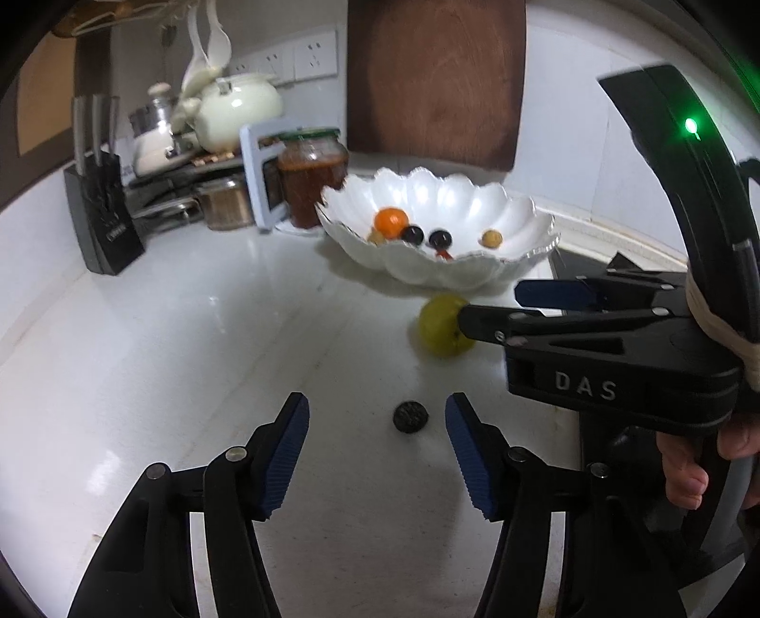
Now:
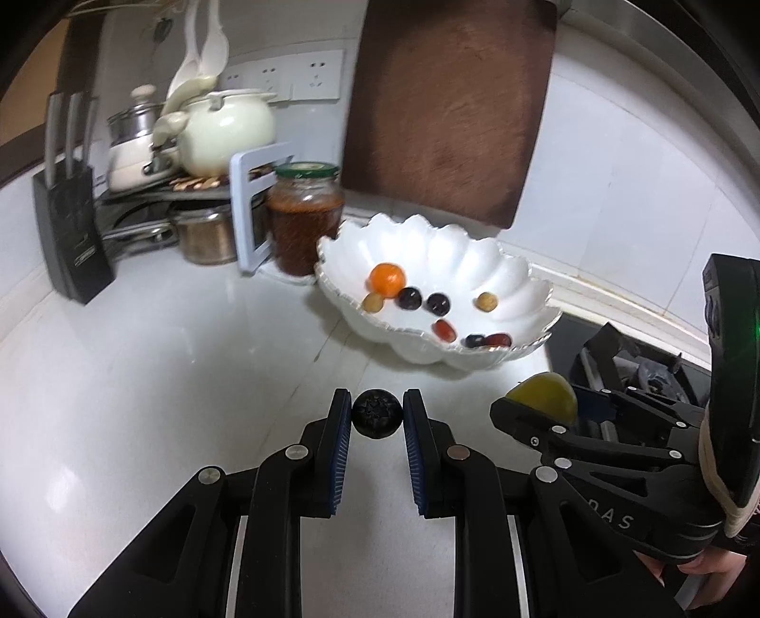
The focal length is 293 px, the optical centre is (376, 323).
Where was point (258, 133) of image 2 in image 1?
[267, 110]
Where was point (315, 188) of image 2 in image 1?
[318, 148]
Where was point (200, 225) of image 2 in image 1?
[220, 193]
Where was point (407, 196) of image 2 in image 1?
[409, 150]
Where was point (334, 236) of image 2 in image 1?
[339, 188]
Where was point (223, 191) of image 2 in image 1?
[236, 160]
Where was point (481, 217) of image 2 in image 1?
[482, 163]
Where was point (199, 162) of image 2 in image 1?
[215, 140]
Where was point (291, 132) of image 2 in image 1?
[299, 108]
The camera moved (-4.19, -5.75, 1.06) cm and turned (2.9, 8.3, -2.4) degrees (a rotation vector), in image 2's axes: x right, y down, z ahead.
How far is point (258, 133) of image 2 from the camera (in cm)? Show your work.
In image 1: (267, 110)
Lens distortion: too large to triangulate
Estimated depth ≈ 32.2 cm
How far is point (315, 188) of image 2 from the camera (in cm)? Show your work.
In image 1: (318, 148)
Lens distortion: too large to triangulate
Estimated depth ≈ 31.7 cm
